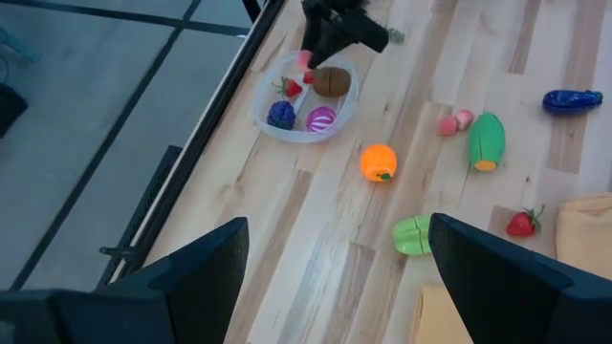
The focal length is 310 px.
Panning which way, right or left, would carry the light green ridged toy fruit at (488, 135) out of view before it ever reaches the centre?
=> Left
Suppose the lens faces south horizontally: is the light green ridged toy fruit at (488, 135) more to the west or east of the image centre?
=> West
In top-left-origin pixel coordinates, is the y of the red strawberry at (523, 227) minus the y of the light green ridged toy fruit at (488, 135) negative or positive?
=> Positive
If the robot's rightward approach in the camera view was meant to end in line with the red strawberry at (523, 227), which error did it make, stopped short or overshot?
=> Stopped short
